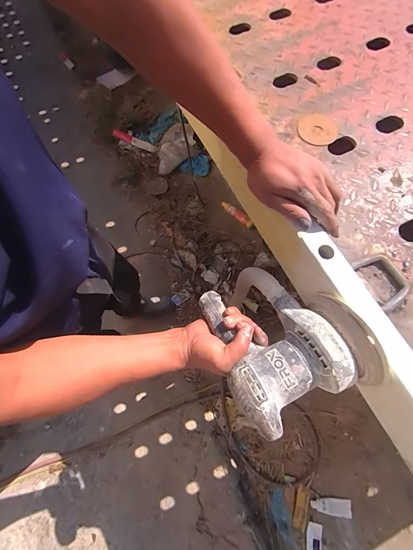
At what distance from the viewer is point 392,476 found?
3.546ft

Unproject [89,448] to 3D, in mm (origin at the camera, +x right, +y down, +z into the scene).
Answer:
(-479, 713, 1124)

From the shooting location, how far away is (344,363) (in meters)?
0.339

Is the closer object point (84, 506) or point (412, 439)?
point (412, 439)

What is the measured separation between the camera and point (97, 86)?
208.1 cm

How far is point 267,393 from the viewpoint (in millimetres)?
344

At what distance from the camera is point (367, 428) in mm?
1155

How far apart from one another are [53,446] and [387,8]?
179.3 cm

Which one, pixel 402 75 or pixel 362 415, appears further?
pixel 362 415

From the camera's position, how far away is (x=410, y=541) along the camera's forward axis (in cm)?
100.9

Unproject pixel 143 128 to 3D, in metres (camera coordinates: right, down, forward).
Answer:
(-0.456, -1.075, 1.952)

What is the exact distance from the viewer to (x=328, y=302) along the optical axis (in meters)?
0.376

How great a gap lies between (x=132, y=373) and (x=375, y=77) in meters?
0.741

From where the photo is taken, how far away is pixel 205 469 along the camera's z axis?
1063 mm

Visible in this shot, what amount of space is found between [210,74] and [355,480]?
4.742 feet

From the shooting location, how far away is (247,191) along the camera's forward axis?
19.04 inches

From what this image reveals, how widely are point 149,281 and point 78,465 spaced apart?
2.741 ft

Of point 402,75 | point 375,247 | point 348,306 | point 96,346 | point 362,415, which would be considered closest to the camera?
point 348,306

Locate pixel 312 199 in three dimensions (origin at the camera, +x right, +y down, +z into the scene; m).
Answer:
(0.144, -0.102, 0.364)

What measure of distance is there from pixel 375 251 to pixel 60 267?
17.88 inches

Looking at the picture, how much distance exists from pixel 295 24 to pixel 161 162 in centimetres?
131.9

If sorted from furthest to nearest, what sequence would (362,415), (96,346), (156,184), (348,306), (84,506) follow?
(156,184) → (362,415) → (84,506) → (96,346) → (348,306)

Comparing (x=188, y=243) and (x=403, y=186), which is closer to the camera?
(x=403, y=186)
